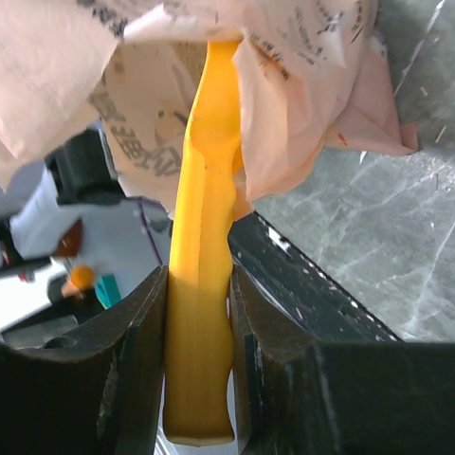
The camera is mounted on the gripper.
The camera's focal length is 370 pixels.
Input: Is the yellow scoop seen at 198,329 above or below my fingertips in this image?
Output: In the image, the yellow scoop seen at 198,329 is below the fingertips.
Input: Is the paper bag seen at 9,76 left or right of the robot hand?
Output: Pretty sure it's left.
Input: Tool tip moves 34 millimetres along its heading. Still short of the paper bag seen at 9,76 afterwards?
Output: yes
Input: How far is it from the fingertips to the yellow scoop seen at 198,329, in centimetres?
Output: 3.2 centimetres.
